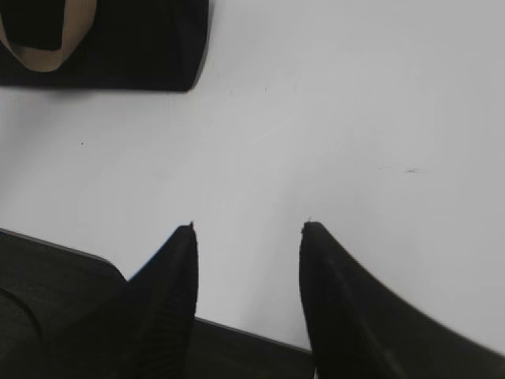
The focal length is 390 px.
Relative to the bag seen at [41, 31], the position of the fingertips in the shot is lower.
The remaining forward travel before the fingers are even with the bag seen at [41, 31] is 29.3 centimeters.
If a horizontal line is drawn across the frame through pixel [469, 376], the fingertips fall above it.
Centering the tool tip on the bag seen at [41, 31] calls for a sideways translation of 19.0 centimeters to the left.
